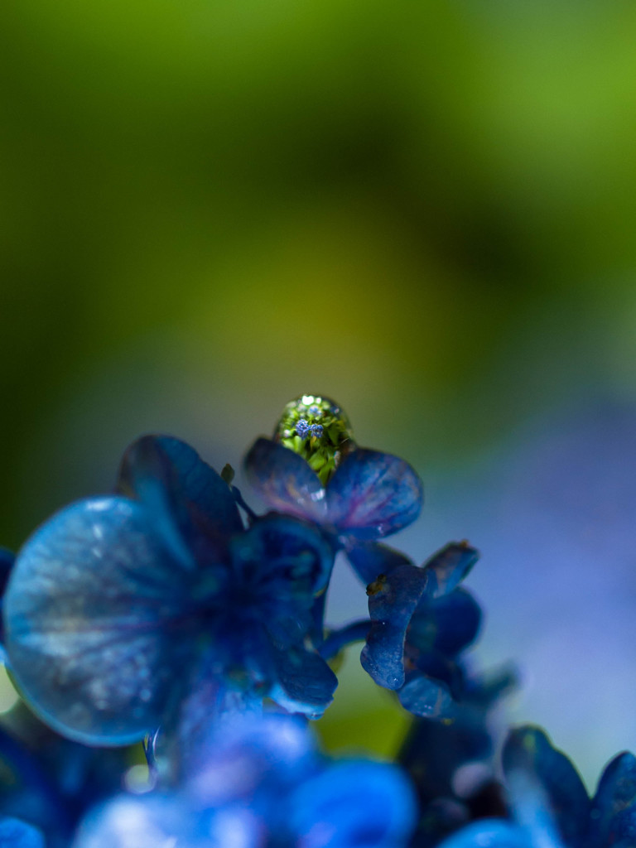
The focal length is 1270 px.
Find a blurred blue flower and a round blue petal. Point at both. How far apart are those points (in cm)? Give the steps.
Blurred blue flower: pixel (419, 625), depth ≈ 9.1 cm
Round blue petal: pixel (98, 623), depth ≈ 7.6 cm
Difference across the image ≈ 2.1 cm
Depth difference = 9.1 − 7.6 = 1.5 cm
Total distance = √(difference across the image² + depth difference²) = √(2.1² + 1.5²) = 2.6 cm
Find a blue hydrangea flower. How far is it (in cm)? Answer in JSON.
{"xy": [345, 494], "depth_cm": 8.6}
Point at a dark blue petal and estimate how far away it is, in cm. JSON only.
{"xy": [391, 623], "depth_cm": 8.3}
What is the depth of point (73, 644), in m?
0.08
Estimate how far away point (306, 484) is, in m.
0.09
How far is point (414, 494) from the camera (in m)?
0.09
